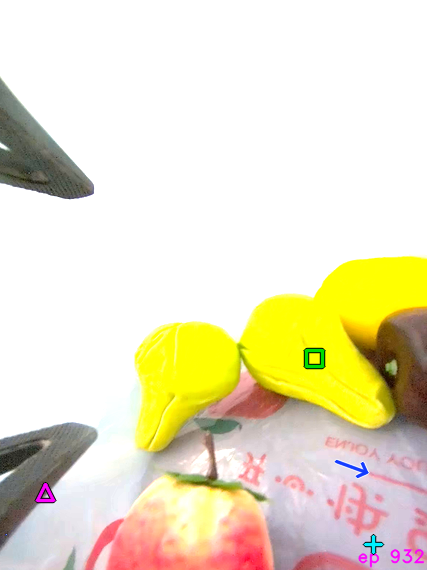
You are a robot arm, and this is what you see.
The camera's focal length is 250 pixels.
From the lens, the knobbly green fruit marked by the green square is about 11 cm away.
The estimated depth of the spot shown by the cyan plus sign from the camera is 8 cm.
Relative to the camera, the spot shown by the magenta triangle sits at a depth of 7 cm.
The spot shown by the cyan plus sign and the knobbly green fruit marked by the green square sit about 7 cm from each other.
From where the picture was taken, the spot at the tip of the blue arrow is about 10 cm away.
